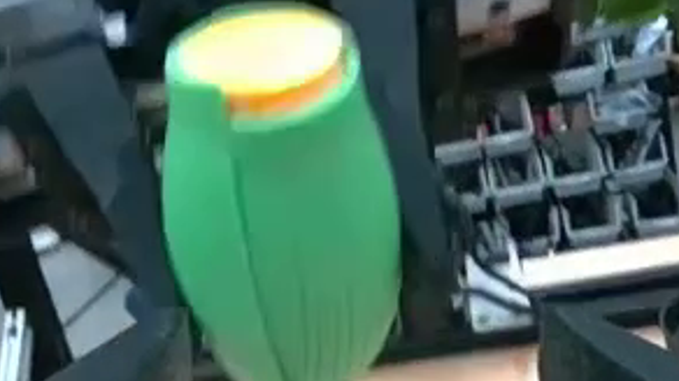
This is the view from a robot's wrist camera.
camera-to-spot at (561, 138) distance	2.2m.
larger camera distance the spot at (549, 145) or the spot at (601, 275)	The spot at (549, 145).
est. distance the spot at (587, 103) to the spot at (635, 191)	0.3m.
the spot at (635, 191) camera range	2.1m.
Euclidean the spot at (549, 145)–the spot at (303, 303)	2.1m.
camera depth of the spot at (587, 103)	2.1m.
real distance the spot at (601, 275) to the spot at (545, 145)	1.5m.
